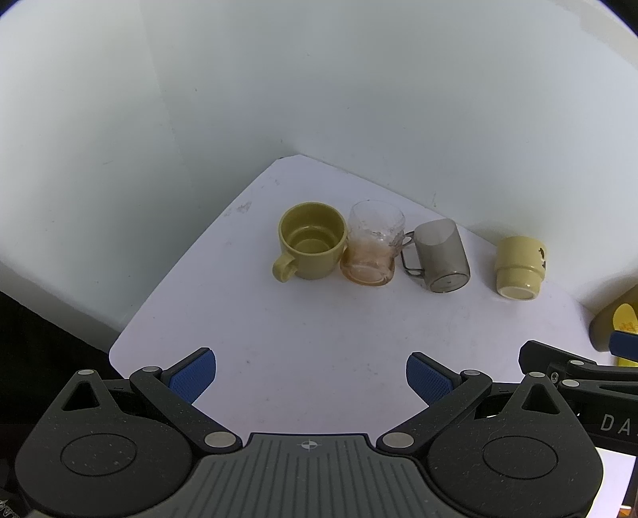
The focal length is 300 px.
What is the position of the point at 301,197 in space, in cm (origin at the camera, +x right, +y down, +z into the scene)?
(-2.3, -13.7, 50.3)

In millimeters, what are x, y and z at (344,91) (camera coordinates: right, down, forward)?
(45, -289, 399)

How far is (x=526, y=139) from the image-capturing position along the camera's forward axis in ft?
0.988

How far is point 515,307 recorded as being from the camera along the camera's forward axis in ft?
1.340

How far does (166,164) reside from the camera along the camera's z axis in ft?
2.385

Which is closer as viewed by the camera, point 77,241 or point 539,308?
point 539,308

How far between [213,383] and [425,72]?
0.493 metres

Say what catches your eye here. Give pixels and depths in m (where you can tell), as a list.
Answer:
- pale yellow cup (517, 267): 0.364 m
- smoky grey mug (441, 257): 0.385 m
- clear glass cup (373, 249)
- olive mug (309, 247)
- white table (319, 331): 0.386 m

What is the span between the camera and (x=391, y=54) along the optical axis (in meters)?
0.314

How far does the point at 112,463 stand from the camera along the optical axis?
43mm

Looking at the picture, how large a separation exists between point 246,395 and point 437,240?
328 mm

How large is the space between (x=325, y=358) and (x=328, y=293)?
0.091 m

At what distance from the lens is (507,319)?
1.309ft

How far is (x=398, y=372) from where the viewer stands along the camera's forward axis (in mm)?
360

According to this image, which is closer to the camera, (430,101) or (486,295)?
(430,101)

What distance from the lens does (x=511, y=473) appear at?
41 mm

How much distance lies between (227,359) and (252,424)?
0.090 meters
